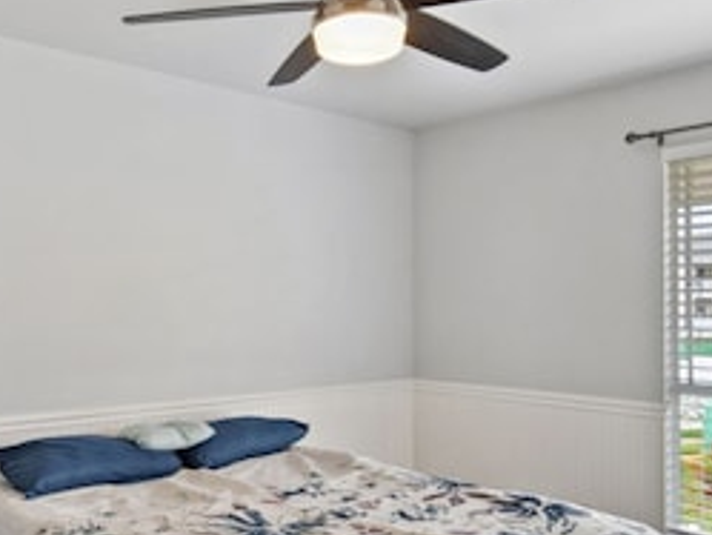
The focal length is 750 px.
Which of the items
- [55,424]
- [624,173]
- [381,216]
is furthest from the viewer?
[381,216]

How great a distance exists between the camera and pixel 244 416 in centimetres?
381

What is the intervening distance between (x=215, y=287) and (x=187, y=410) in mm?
632

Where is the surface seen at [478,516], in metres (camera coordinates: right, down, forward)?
(0.39, 0.81, 2.46)

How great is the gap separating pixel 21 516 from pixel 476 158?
3.11 m

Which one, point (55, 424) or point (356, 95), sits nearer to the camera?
point (55, 424)

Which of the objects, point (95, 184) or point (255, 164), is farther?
point (255, 164)

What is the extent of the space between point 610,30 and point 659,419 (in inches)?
70.8

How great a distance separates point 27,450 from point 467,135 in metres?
2.97

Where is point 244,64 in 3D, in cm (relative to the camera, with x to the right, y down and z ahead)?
(-53, -93, 347)

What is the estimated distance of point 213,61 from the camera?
11.2ft

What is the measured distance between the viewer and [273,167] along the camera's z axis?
160 inches

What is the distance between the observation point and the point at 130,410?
3.41 metres

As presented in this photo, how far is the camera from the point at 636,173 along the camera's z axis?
381 centimetres

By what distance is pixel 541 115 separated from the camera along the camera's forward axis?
13.7ft

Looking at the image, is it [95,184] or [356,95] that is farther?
[356,95]

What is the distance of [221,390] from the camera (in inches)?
149

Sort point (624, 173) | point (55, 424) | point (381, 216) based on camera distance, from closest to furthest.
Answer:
point (55, 424), point (624, 173), point (381, 216)

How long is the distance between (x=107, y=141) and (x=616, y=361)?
8.80 feet

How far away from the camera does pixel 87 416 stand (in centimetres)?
327

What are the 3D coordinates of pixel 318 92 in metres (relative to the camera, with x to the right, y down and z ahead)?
(-0.21, -0.90, 3.96)

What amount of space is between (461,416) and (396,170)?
1545 mm

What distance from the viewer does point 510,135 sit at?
4.31 m
